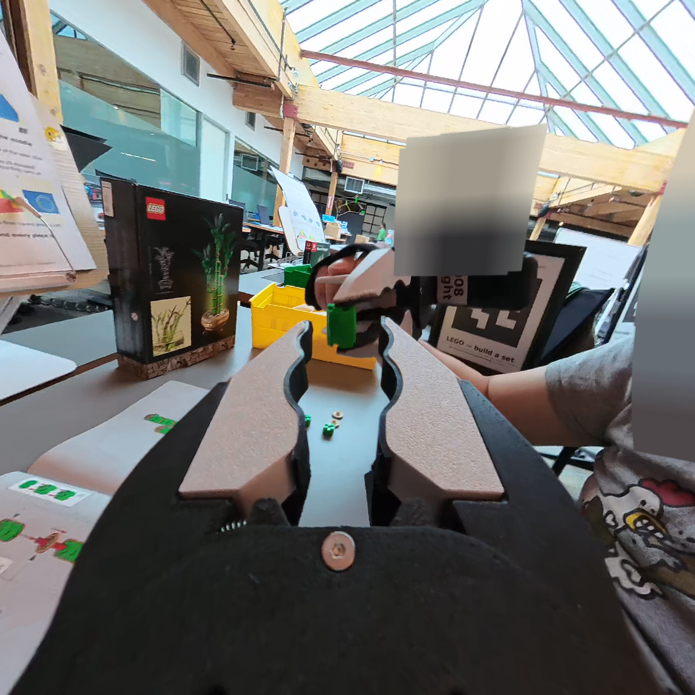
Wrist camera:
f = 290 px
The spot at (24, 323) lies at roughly 1869mm from the camera.
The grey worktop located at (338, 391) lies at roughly 525mm from the camera.
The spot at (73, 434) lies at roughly 317mm from the camera.
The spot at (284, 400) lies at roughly 87mm from the camera.
